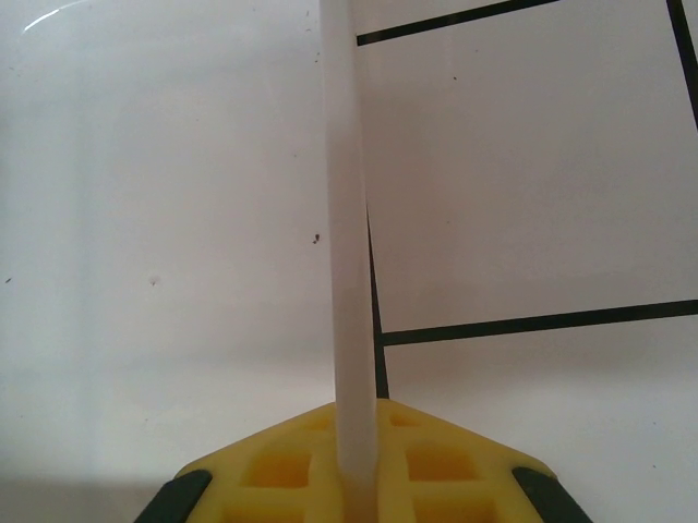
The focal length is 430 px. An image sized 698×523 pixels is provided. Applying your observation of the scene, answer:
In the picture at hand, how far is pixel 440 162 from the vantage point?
133 mm

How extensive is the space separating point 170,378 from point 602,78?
0.539 feet

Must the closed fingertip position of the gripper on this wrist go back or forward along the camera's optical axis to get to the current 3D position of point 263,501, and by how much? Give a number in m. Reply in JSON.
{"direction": "back", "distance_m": 0.036}

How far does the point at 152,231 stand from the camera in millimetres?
150

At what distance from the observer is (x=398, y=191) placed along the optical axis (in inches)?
5.32

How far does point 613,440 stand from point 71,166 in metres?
0.20

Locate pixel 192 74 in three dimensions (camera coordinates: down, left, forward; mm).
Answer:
(-69, 57, 155)

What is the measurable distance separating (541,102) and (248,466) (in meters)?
0.13

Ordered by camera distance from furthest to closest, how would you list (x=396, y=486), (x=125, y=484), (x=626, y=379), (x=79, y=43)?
1. (x=79, y=43)
2. (x=125, y=484)
3. (x=626, y=379)
4. (x=396, y=486)

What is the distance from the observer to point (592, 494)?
4.49 inches

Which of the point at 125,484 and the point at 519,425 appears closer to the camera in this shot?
the point at 519,425

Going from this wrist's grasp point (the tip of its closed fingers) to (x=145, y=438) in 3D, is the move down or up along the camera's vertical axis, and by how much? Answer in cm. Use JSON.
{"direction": "down", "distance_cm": 2.3}

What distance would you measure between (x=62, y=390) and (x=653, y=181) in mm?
200

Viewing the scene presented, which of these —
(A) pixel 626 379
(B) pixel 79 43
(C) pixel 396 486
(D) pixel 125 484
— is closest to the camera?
(C) pixel 396 486

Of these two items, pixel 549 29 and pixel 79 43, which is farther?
pixel 79 43

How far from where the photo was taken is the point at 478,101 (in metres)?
0.13

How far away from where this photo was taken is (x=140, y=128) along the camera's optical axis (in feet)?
0.51

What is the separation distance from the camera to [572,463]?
0.12m

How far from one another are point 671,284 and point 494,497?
0.311 feet

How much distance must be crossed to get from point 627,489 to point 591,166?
0.292 ft

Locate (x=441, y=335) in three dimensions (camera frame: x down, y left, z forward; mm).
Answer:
(20, -27, 127)

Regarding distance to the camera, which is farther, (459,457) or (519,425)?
(519,425)

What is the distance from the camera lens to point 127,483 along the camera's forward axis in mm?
140

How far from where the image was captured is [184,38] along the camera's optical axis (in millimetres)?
158

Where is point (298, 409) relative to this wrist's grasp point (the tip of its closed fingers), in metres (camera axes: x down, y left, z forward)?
(0.010, 0.018, 0.039)

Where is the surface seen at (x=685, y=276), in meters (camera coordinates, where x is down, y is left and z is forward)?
(0.003, -0.092, 0.116)

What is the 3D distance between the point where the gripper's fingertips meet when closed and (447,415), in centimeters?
4.2
